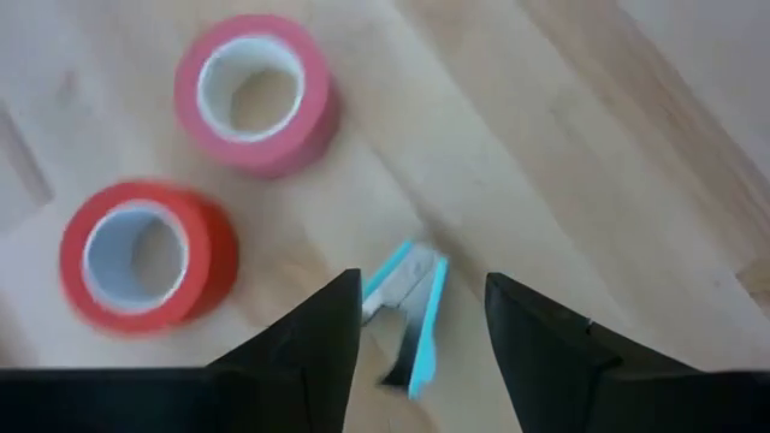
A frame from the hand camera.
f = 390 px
Q1. A box must be placed so both the red tape roll @ (105, 292) and the pink tape roll @ (255, 42) are to its left in the image. Which one should it sit just beside, the pink tape roll @ (255, 42) or the red tape roll @ (105, 292)?
A) the red tape roll
B) the pink tape roll
A1. B)

Q2. If a crop mistakenly cut the pink tape roll @ (255, 42) out of the photo, which half was kept, right or left?
A) left
B) right
A2. B)

Q3. With image rows numbered from the top starting at zero, is the row number of the pink tape roll @ (255, 42) larger than that of the red tape roll @ (105, 292)?
A) yes
B) no
A3. B)

